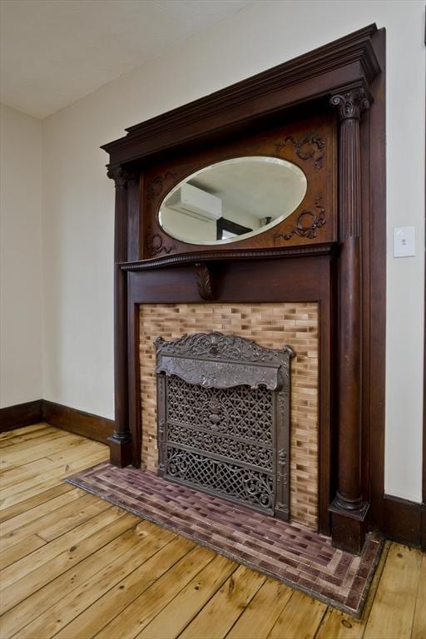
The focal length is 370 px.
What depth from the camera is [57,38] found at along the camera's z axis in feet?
7.72

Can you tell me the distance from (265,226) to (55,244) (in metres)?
2.19

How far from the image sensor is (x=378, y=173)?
1677 mm

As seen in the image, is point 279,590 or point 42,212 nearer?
point 279,590

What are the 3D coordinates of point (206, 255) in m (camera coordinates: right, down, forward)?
(-0.03, -0.33, 1.87)

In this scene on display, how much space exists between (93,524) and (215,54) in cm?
270

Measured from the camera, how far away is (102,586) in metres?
1.40

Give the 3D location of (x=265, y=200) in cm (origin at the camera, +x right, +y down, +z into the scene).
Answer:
(27, -60, 186)

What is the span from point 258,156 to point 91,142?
167cm

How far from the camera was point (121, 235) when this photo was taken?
2.42m

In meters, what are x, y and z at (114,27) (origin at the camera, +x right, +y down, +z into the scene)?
(-0.61, -1.80, 2.24)

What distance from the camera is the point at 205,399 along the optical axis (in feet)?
6.87

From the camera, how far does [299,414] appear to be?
179 cm

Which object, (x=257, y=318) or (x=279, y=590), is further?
(x=257, y=318)

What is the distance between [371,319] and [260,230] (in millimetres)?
691

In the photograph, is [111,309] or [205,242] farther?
[111,309]

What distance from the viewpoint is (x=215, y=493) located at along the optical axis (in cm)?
202

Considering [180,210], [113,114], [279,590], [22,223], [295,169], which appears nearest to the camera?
[279,590]

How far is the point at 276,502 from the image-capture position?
1832mm

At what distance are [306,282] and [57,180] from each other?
2566mm

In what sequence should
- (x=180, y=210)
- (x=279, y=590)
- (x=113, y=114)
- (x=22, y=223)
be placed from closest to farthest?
(x=279, y=590), (x=180, y=210), (x=113, y=114), (x=22, y=223)

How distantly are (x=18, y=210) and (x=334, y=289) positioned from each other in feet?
9.42

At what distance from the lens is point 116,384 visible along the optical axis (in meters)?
2.47
